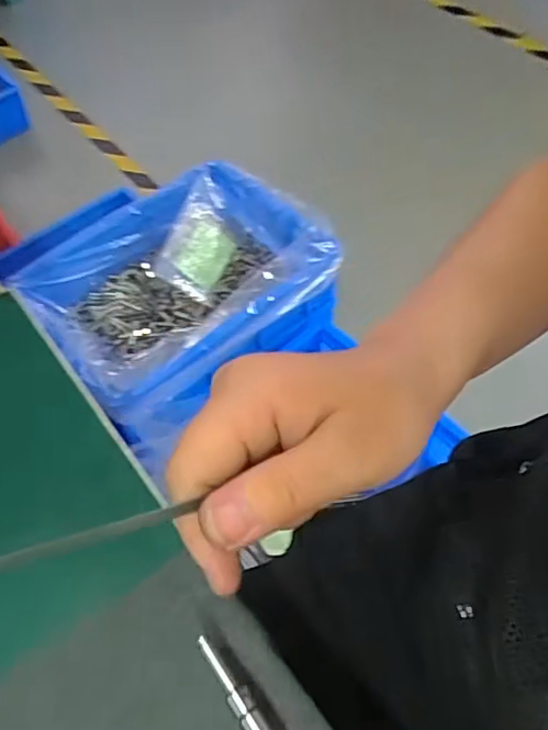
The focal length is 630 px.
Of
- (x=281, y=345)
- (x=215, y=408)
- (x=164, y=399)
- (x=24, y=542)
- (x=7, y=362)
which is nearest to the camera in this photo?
(x=215, y=408)

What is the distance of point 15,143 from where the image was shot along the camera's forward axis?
1464mm

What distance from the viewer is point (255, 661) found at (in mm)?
211

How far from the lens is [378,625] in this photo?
0.391 metres

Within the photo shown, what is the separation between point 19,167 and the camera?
1.488 m

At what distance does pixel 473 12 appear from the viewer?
5.900 ft

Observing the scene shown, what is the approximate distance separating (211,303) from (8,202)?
830mm

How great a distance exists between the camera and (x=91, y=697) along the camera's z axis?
205 mm

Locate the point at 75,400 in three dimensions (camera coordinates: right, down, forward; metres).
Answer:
(-0.089, 0.016, 0.275)

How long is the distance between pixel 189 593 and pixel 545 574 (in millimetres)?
191

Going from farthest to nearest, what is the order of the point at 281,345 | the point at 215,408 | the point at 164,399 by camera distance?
the point at 281,345, the point at 164,399, the point at 215,408

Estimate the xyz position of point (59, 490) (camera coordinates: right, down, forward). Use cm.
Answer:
(-9.1, 5.3, 25.9)

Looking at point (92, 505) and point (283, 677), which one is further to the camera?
point (92, 505)

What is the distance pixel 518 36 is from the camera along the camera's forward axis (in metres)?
1.792

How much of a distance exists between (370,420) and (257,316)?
65.5cm

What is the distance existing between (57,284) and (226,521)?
2.771 ft

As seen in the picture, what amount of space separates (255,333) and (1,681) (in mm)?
682

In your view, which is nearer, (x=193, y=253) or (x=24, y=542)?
(x=24, y=542)

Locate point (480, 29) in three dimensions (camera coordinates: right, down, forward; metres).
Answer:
(0.539, -0.880, 1.794)

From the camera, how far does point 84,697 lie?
0.205 metres

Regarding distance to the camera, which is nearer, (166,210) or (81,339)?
(81,339)

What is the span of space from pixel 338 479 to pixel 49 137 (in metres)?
1.512

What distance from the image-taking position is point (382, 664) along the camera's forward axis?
38.5 cm
